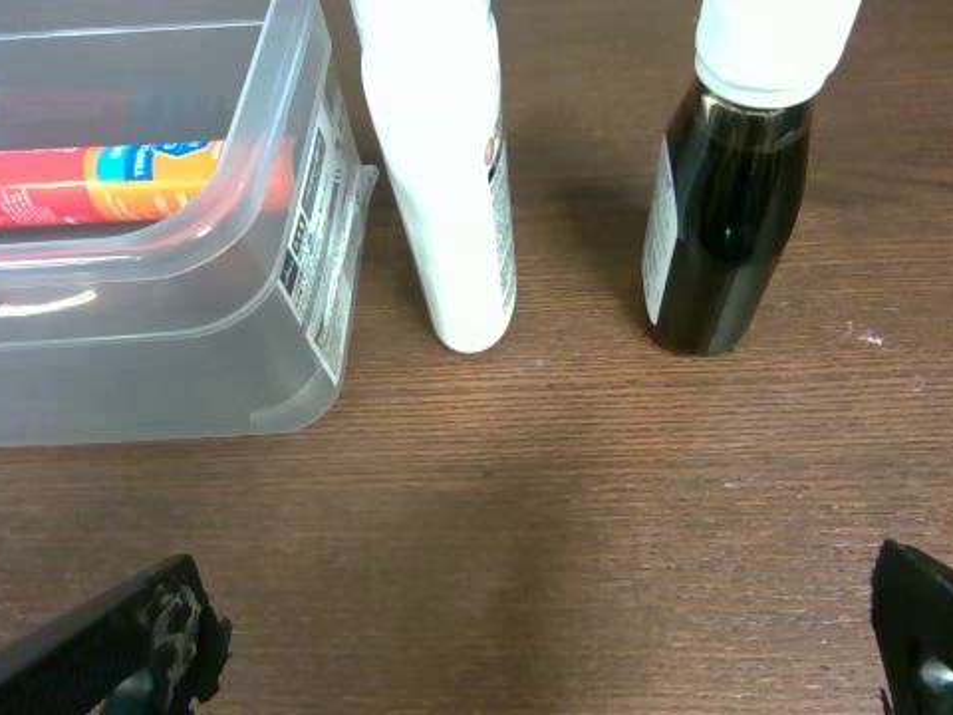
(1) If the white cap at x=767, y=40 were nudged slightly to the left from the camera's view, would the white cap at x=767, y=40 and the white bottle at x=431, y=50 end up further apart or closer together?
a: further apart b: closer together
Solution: b
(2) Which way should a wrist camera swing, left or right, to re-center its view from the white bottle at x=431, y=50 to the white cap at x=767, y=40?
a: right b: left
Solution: a
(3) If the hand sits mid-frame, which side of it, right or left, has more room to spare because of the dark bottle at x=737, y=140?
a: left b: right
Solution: a
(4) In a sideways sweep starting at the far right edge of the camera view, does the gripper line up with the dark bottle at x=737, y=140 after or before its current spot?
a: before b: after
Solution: a
